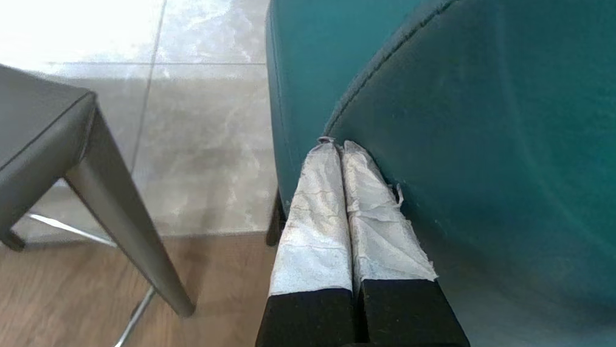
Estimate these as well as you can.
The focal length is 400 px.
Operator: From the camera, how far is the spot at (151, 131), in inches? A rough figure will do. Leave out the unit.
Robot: 40
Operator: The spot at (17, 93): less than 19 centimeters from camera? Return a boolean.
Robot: false
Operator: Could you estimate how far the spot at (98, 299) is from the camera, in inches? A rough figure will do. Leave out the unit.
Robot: 30
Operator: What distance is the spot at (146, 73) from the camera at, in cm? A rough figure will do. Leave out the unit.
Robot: 115
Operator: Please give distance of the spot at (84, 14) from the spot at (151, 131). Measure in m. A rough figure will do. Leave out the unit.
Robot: 0.58
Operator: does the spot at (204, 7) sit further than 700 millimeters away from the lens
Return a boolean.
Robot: true
